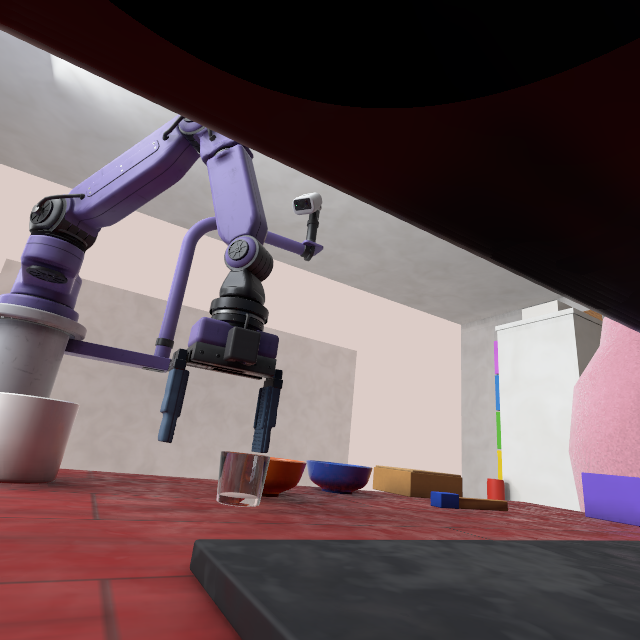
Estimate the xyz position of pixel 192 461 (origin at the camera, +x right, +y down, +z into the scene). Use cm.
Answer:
(-231.1, 256.5, 715.7)

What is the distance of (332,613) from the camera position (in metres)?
0.13

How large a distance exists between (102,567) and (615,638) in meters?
0.22

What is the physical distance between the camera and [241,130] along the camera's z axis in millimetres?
20

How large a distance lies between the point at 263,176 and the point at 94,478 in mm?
3541

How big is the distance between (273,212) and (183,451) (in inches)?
194.87

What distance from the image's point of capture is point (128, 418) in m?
6.80

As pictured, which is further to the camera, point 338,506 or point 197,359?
point 338,506

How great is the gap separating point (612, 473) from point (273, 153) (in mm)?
1787

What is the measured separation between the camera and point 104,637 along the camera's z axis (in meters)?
0.13

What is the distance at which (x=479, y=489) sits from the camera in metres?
5.80

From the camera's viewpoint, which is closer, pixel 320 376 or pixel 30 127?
pixel 30 127

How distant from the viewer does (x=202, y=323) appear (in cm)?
42.9

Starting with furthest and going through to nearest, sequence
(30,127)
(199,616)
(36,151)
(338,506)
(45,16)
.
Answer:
(36,151) > (30,127) > (338,506) > (199,616) > (45,16)

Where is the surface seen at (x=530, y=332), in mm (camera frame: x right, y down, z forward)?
(1640, 97, 3076)

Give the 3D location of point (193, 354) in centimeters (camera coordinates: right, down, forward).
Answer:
(-13.4, 3.6, 41.7)

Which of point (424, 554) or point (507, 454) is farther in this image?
point (507, 454)

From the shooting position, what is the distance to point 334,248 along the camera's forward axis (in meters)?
4.85

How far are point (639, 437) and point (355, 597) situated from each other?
1.62 meters

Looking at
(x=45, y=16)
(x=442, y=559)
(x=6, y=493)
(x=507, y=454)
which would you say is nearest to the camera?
(x=45, y=16)

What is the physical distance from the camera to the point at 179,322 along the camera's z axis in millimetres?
7601

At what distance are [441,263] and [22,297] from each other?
4743 mm

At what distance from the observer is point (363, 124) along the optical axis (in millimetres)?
18
